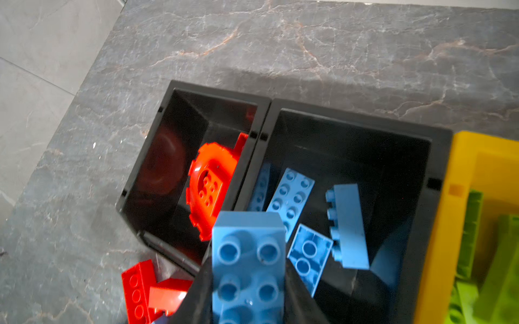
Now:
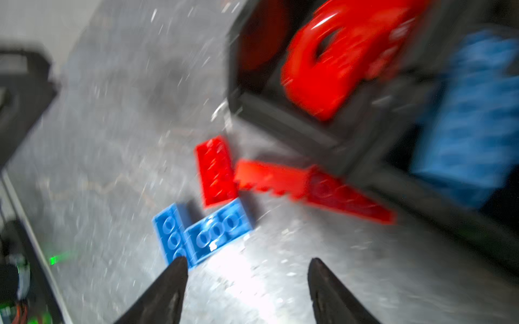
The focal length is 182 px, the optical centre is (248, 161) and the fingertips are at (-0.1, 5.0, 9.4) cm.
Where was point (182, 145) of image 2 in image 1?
[118, 265]
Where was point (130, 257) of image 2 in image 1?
out of view
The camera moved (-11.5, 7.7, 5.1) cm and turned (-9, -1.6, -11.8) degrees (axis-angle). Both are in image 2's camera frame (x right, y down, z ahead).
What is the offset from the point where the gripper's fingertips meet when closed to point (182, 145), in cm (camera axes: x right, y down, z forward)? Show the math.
Match in image 1: (118, 265)
Lens distortion: small
Without the rotation = (118, 265) rotated by (9, 1.6, 11.8) degrees = (119, 203)
Disparity in x = 119 - 182 = -63 px
Pixels from centre = 119 - 248 = -129 px
Depth = (focal length * move right - pixels from centre * move ahead) / disparity = (182 * (-11.5) - (-129) * 5.1) / (-63) = (-2093 - (-657.9)) / (-63) = -1435.1 / (-63) = 22.8 cm
Right of the camera = (x - centre x) * depth / focal length = (182 - 248) * 22.8 / 182 = -8.3 cm
Down from the camera = (y - centre y) * depth / focal length = (145 - 161) * 22.8 / 182 = -2.0 cm
From the fingertips = (right, down, depth) - fingertips = (-8.3, -2.0, 22.8) - (-0.1, 5.0, 9.4) = (-8.2, -7.0, 13.4) cm
Between the fingers? no
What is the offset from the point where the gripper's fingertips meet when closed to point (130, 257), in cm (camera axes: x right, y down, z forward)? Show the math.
Match in image 1: out of view, so can't triangulate
Estimated depth: about 22.7 cm
Right of the camera: about -14.7 cm
Down from the camera: about 11.3 cm
From the fingertips = (right, down, depth) - fingertips = (-14.7, 11.3, 22.7) - (-0.1, 5.0, 9.4) = (-14.6, 6.3, 13.3) cm
Between the fingers? no
